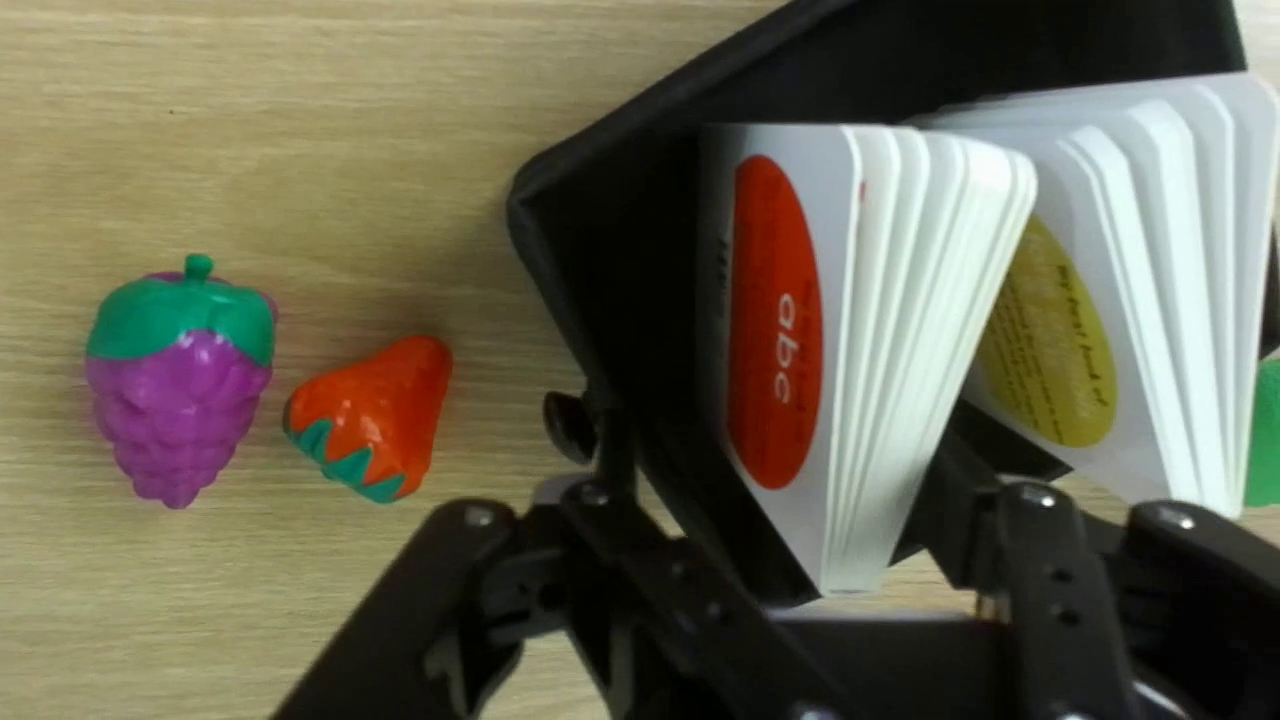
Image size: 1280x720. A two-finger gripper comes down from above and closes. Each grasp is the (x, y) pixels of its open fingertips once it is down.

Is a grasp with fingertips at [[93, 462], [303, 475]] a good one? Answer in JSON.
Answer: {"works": true}

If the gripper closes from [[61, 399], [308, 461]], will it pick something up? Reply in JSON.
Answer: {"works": true}

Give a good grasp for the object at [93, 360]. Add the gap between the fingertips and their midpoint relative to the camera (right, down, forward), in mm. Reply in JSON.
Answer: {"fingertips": [[45, 364], [310, 473]], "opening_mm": 78, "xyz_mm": [-137, 18, 222]}

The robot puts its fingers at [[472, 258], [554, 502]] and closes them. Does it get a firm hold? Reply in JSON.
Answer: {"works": false, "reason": "misses"}

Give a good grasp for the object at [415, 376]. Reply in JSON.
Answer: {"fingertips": [[345, 282], [424, 529]]}

